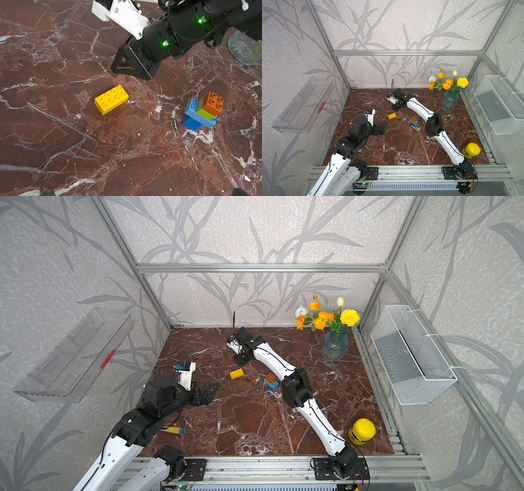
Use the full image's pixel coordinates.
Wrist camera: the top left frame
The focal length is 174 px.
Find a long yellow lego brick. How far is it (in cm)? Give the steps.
Location: (111, 102)
Opposite edges: (97, 108), (124, 90)
Size in the image = sqrt((124 - 97)**2 + (108 - 90)**2) = 32 px
Actual size ~ 6.6 cm
Depth = focal length * actual size / size in the image = 174 * 6.6 / 32 = 35.9 cm
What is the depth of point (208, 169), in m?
0.371
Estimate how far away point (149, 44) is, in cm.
26.9
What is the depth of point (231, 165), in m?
0.394
